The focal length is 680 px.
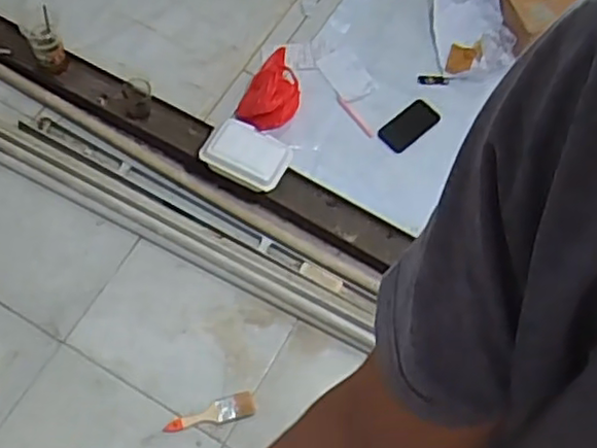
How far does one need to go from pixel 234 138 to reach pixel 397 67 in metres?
0.52

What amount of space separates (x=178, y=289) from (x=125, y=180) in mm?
292

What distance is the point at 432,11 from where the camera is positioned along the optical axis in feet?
5.92

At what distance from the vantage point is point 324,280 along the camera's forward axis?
1502mm

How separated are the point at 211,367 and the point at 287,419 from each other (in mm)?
193

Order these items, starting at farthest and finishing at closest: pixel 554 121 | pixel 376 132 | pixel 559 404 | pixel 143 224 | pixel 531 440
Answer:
pixel 376 132 > pixel 143 224 > pixel 531 440 > pixel 559 404 > pixel 554 121

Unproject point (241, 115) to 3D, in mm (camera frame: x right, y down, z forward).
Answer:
(-134, -253, 1593)

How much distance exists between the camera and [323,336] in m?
1.47

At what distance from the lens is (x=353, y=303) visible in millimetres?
1487

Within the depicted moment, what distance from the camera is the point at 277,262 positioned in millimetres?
1503

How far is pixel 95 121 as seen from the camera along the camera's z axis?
5.260ft

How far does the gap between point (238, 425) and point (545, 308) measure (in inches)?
47.60

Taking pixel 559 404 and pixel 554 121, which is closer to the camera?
pixel 554 121

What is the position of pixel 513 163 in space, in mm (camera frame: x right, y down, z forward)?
(78, -22, 253)

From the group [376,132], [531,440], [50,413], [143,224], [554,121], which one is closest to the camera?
[554,121]

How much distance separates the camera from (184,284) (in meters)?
1.49

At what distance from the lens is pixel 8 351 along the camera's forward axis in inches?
55.20

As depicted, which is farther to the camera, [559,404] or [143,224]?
[143,224]

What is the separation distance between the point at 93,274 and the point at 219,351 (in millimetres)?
326

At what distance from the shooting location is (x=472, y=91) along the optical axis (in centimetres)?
173.2

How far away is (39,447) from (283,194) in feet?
2.40

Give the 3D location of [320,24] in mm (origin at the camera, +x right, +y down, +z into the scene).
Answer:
(58, -528, 1809)

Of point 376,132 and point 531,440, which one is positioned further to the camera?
point 376,132
